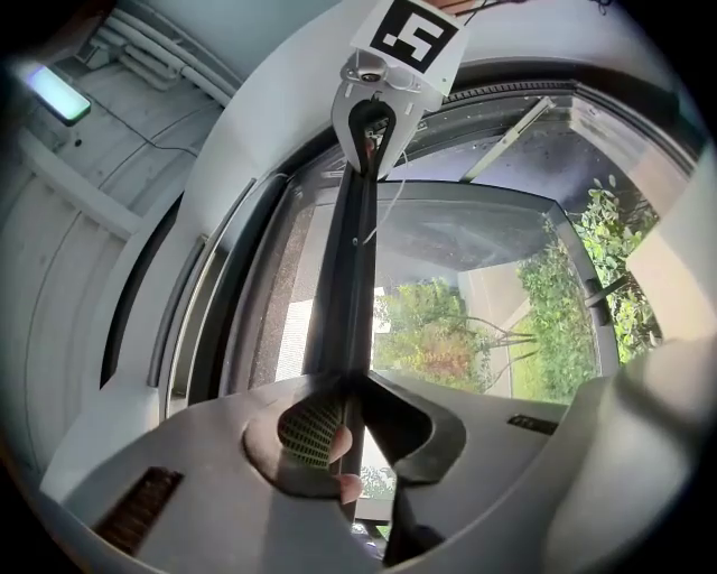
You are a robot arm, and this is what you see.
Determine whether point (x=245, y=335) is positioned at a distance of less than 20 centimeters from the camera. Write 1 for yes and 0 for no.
0
